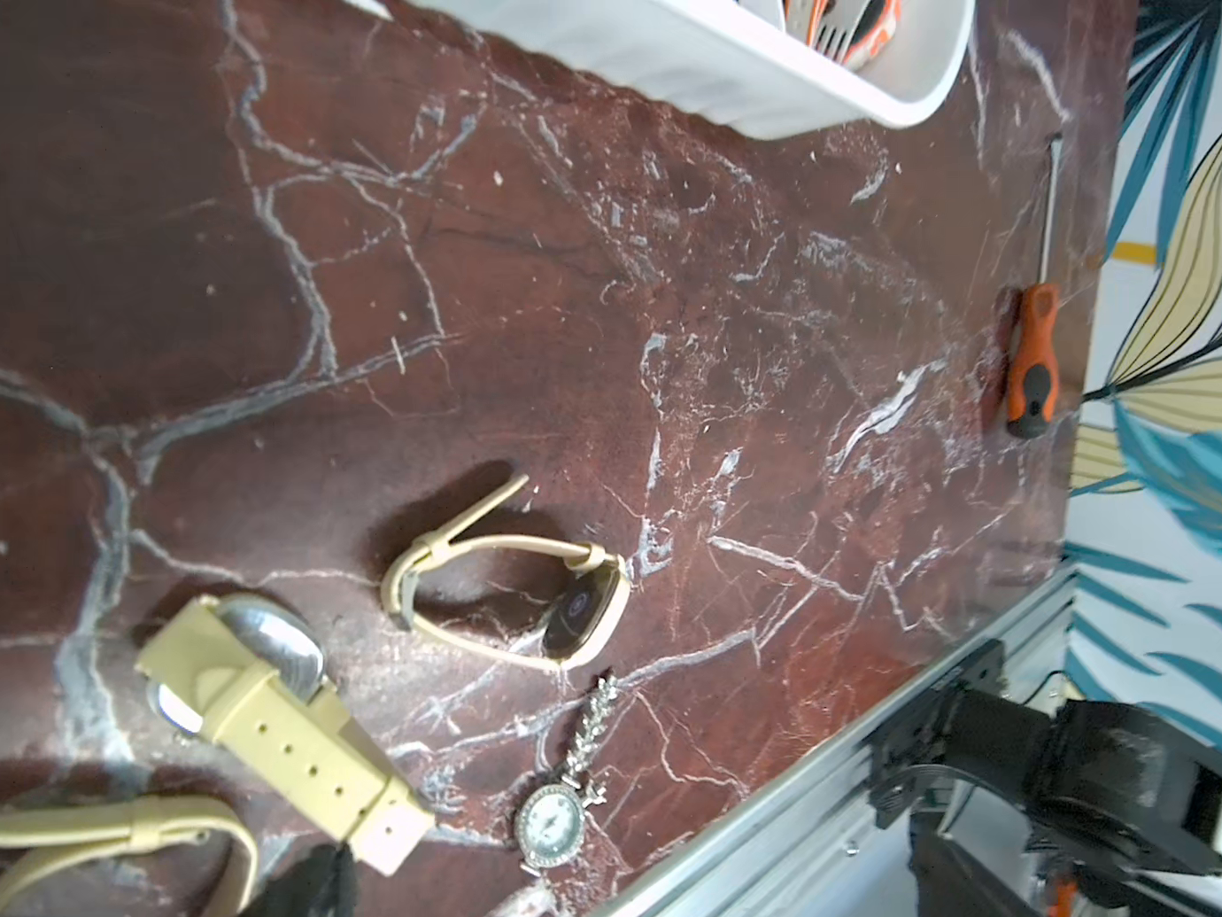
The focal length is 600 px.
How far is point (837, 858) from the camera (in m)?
0.38
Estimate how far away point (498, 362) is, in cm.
18.7
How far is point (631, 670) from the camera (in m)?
0.24
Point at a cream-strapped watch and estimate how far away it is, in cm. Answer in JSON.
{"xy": [240, 684], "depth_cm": 13.1}
